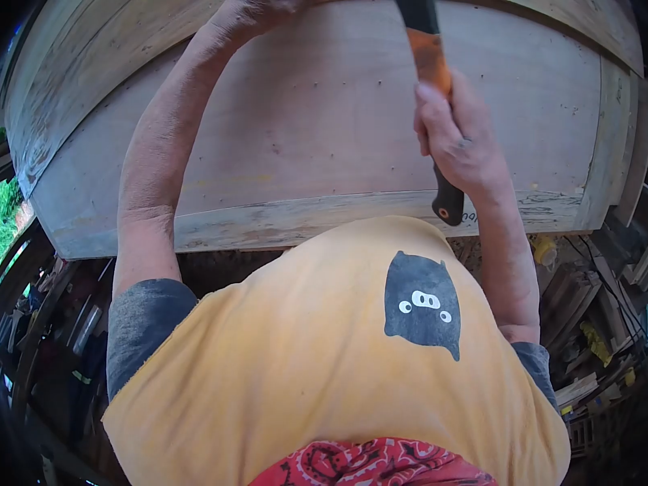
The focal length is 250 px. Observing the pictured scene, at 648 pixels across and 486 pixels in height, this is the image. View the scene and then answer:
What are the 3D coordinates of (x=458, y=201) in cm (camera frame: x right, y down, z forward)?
(15.3, -4.7, 25.2)

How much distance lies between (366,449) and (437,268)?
19.0 centimetres

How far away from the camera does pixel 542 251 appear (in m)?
0.997

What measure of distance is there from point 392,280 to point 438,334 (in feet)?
0.215

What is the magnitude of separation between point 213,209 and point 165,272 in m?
0.245

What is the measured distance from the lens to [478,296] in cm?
20.8

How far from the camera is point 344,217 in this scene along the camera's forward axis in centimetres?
39.9

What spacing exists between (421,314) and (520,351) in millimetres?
158

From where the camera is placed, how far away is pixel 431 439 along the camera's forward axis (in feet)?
0.362

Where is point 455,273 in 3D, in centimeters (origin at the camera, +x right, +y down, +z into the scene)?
(13.8, 3.2, 23.5)

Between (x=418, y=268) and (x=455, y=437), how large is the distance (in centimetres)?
16.1

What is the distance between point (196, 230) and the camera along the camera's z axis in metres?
0.454

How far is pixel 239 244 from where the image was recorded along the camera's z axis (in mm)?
462

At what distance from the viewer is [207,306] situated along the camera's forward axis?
0.180 m

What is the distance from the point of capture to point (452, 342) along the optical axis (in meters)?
0.165

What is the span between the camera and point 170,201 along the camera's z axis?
25.1cm

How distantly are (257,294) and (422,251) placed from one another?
0.600 ft

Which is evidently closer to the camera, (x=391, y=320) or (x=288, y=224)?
(x=391, y=320)

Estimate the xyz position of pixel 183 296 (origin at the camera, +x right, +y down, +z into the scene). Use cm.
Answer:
(-13.1, 4.9, 20.1)
